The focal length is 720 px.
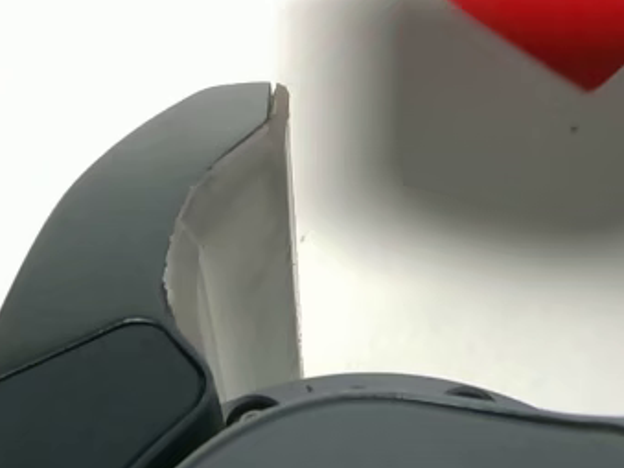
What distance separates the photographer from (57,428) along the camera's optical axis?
66mm

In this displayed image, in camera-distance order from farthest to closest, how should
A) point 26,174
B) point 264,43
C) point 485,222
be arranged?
point 26,174
point 485,222
point 264,43

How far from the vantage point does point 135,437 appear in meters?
0.065

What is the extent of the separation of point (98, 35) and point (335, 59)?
0.074 m

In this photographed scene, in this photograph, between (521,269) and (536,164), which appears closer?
(536,164)

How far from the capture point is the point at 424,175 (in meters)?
0.225

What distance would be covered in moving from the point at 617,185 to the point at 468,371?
92 mm

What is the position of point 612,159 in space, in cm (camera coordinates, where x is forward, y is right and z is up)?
(21.1, 8.7, 2.2)

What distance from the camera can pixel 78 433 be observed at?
0.215 feet

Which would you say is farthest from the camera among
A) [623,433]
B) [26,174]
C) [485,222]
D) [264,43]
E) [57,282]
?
[26,174]

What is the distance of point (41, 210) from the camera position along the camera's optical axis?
26.2 centimetres

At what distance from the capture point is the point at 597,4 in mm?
145

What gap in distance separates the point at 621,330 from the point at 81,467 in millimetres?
223

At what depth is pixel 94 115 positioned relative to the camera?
23.3cm

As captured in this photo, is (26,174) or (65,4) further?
(26,174)

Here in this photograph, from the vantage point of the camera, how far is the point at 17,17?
0.215 m

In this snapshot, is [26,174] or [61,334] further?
[26,174]

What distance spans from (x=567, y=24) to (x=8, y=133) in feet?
0.609

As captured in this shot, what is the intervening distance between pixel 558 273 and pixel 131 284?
0.620ft

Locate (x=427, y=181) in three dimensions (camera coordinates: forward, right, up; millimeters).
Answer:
(226, 36, 17)

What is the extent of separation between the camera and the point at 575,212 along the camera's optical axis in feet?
0.734

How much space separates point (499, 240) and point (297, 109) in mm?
78

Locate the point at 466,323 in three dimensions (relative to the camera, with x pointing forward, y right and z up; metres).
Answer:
(0.258, 0.054, -0.031)
